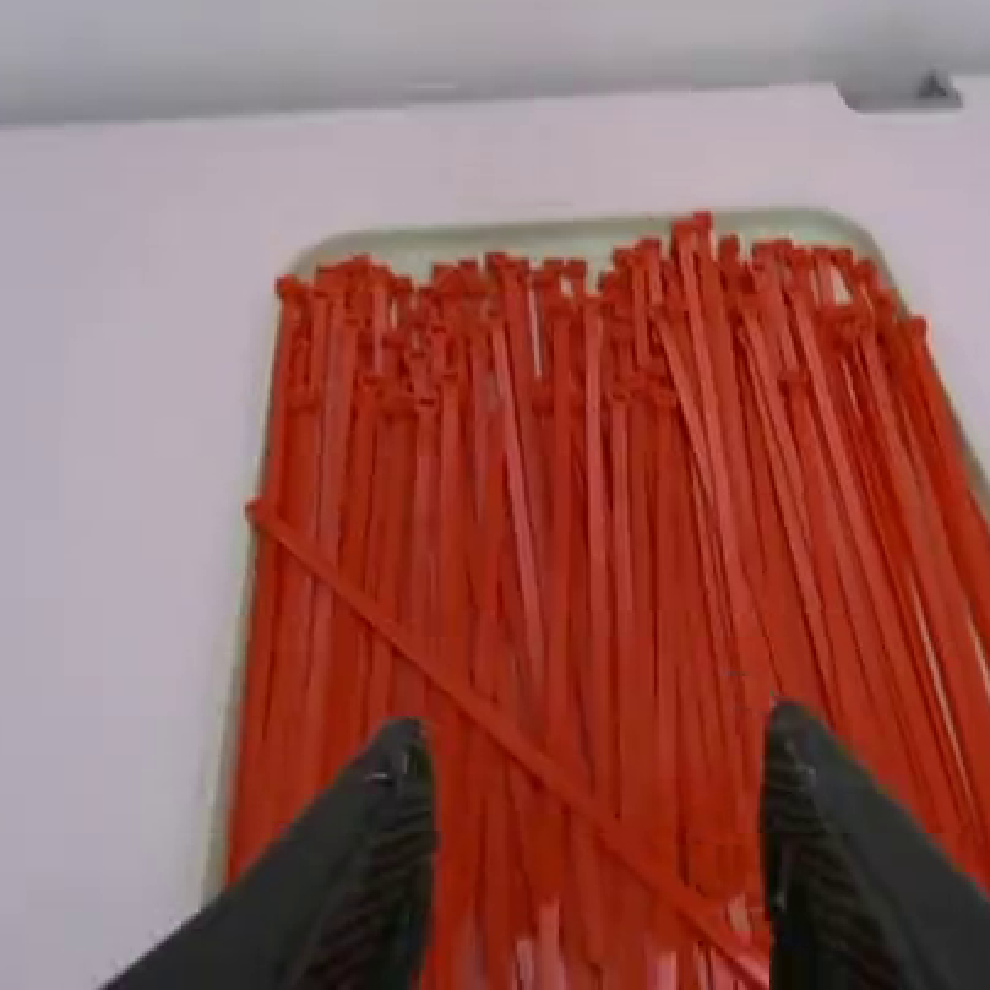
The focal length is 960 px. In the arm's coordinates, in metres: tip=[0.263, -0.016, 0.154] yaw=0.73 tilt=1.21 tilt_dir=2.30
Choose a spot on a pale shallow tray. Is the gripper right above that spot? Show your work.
Pale shallow tray: pixel (574, 234)
Where the gripper would land: below the image
Offset right in the image ≈ -0.008 m
Offset up in the image ≈ 0.318 m
Image right, in the arm's axes = (cos(yaw), sin(yaw)) = (cos(0.73), sin(0.73)) = (0.745, 0.667)
Image up, in the arm's axes = (-sin(yaw), cos(yaw)) = (-0.667, 0.745)
Move = offset right × image right + offset up × image up = -0.008 × (0.745, 0.667) + 0.318 × (-0.667, 0.745) = (-0.218, 0.232) m
New position = tip + move = (0.263, -0.016) + (-0.218, 0.232) = (0.045, 0.216) m
Length of the move = √((-0.218)² + 0.232²) = 0.318 m
Lined up (within 0.02 m)? 0.318 ≥ 0.02, so no
